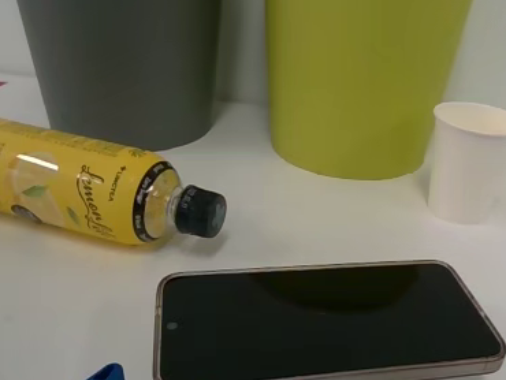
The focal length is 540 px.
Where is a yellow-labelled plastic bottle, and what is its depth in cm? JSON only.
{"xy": [93, 185], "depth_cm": 32.9}
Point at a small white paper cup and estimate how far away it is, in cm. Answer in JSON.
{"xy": [473, 160], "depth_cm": 40.1}
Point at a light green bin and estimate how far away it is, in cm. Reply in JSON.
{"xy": [369, 25], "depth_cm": 41.4}
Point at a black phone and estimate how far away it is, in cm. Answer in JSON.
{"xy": [326, 326], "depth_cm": 25.7}
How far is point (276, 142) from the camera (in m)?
0.52
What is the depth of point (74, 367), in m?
0.27
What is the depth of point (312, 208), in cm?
43.7
